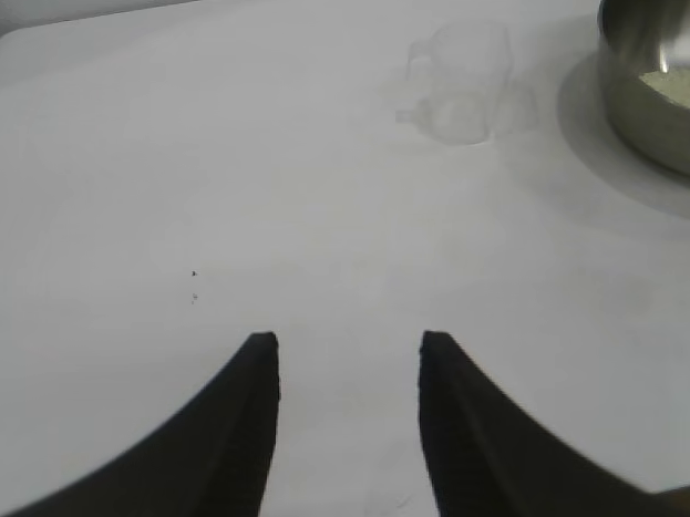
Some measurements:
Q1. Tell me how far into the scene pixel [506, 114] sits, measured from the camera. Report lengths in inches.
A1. roughly 19.4 inches

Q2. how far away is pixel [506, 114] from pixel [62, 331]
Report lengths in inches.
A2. roughly 15.4 inches

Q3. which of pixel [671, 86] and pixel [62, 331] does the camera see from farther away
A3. pixel [671, 86]

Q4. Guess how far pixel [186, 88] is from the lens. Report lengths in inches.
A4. roughly 21.4 inches

